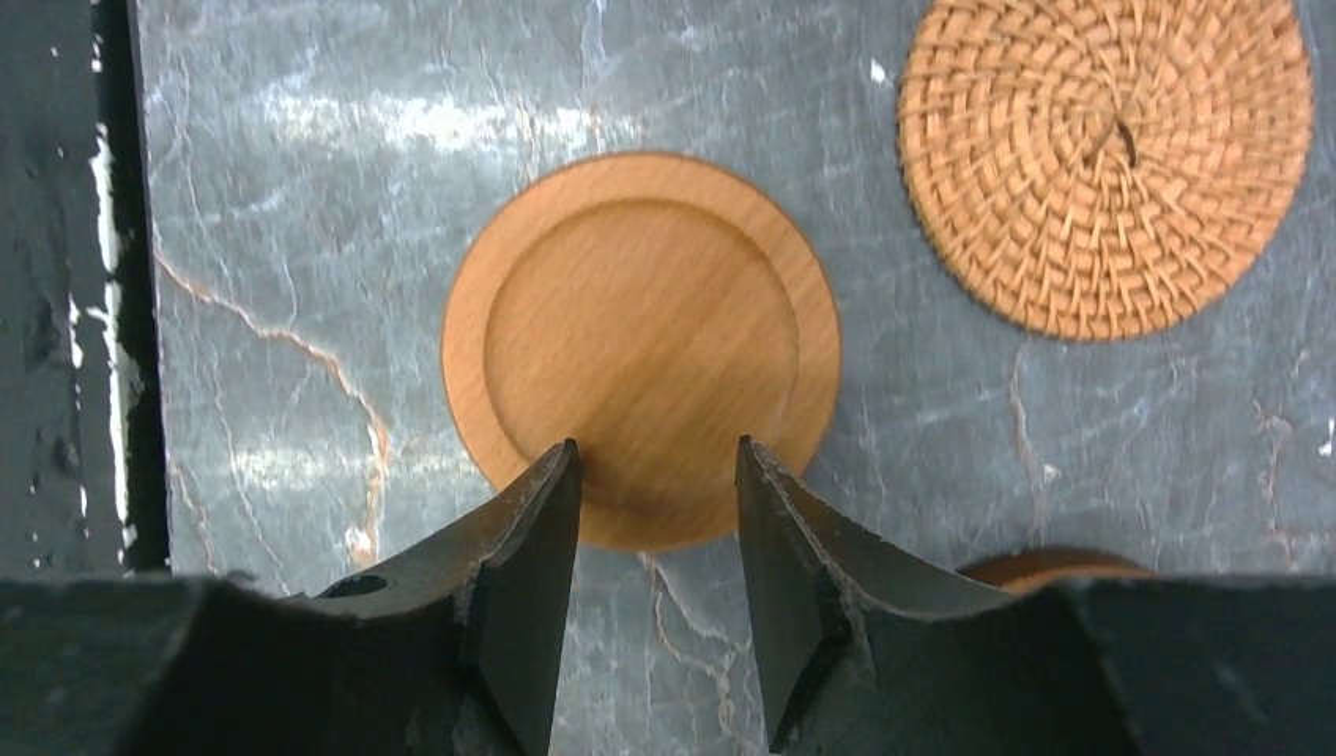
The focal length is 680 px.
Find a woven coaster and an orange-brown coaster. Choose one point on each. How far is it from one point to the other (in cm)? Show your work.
Woven coaster: at (1106, 117), depth ~ 15.3 cm
Orange-brown coaster: at (642, 334), depth ~ 15.0 cm
Offset across the image ~ 11.7 cm
Depth offset = 15.3 - 15.0 = 0.3 cm
Straight-line distance = sqrt(offset across the image**2 + depth offset**2) = sqrt(11.7**2 + 0.3**2) = 11.7 cm
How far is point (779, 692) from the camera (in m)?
0.093
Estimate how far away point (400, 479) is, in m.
0.159
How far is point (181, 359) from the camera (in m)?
0.152
